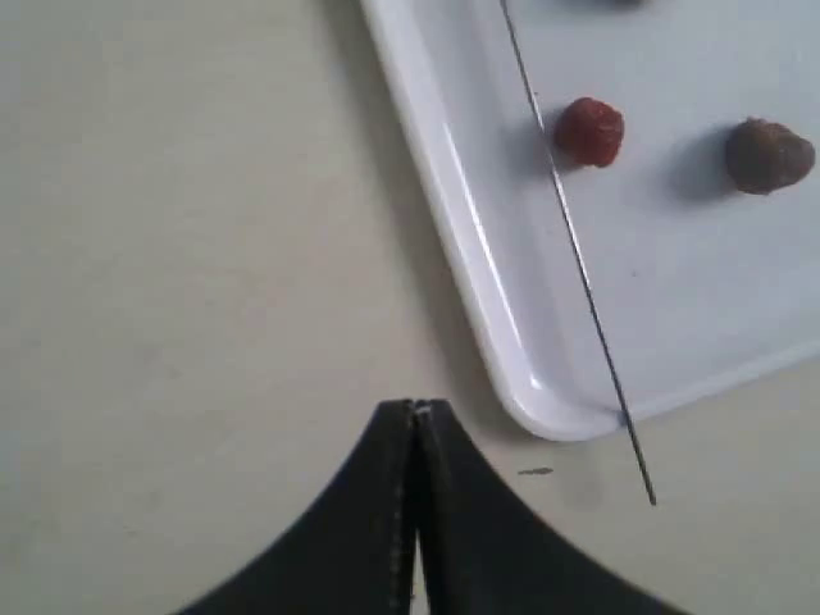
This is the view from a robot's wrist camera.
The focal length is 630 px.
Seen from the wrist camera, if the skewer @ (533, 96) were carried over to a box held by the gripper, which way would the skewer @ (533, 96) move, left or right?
Left.
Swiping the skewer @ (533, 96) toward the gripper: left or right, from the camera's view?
Left.
